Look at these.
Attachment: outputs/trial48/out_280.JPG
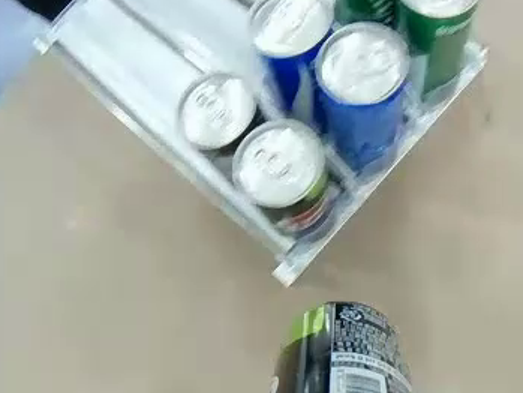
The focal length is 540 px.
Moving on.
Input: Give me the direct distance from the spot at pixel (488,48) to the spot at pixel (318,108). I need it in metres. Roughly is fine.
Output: Around 0.18 m
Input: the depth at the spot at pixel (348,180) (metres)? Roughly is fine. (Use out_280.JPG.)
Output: Around 0.41 m
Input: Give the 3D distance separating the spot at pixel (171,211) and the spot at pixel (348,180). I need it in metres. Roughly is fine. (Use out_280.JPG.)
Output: Around 0.15 m
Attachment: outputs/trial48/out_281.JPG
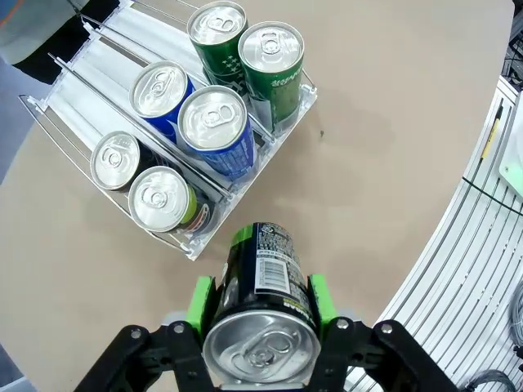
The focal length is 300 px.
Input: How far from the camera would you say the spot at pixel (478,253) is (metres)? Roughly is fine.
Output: Around 0.44 m
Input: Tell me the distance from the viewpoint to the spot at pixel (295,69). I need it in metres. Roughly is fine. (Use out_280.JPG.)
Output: Around 0.33 m
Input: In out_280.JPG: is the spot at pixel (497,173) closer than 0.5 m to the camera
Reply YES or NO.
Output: YES
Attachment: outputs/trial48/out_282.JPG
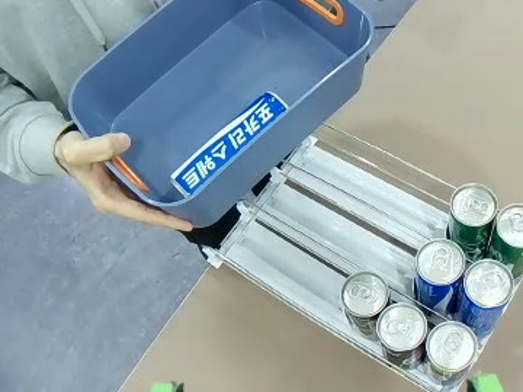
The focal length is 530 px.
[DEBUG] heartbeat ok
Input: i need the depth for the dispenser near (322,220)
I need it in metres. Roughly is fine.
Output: Around 0.72 m
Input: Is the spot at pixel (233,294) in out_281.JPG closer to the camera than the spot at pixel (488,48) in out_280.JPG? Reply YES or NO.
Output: YES
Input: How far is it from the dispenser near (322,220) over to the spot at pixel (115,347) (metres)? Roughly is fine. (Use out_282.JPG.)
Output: Around 1.25 m
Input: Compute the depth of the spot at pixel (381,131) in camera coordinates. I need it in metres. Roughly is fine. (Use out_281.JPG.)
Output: Around 0.34 m
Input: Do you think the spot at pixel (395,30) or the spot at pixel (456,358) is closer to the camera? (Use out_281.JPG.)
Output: The spot at pixel (395,30)
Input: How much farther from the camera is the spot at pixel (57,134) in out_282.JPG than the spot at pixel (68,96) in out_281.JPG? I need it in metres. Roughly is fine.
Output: 0.17 m
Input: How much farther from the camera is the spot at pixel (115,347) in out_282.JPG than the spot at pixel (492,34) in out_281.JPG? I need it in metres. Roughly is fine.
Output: 1.36 m
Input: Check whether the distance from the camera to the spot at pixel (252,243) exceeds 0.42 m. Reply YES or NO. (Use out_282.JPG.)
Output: YES
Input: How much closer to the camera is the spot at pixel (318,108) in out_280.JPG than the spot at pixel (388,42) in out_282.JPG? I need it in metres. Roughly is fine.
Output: 0.46 m
